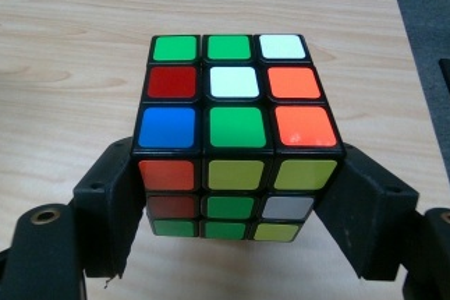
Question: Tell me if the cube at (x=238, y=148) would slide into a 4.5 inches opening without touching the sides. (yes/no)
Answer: yes

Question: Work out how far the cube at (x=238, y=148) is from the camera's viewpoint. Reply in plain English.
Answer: 3.0 inches.

